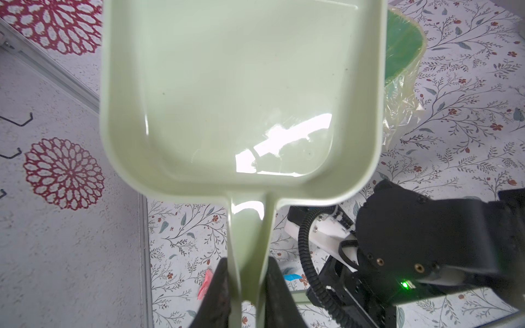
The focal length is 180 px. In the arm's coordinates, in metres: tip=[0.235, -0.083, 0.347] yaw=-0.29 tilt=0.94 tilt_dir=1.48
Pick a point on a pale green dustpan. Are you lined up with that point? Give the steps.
Pale green dustpan: at (241, 99)
Spot straight below the gripper: (245, 269)
Offset right in the image: about 0.007 m (measured in the arm's xy plane; from this camera angle, the point appears left of the landing spot)
Offset up in the image: about 0.076 m
Image right, in the arm's axes = (cos(yaw), sin(yaw)) = (cos(-0.29), sin(-0.29)) = (0.958, -0.286)
Image up, in the arm's axes = (-sin(yaw), cos(yaw)) = (0.286, 0.958)
Move = offset right * image right + offset up * image up = 0.007 * (0.958, -0.286) + 0.076 * (0.286, 0.958) = (0.028, 0.071) m
New position = tip + move = (0.235, -0.083) + (0.028, 0.071) = (0.263, -0.012) m
Length of the move = sqrt(0.028^2 + 0.071^2) = 0.076 m
Lined up (within 0.02 m)? 0.076 >= 0.02, so no
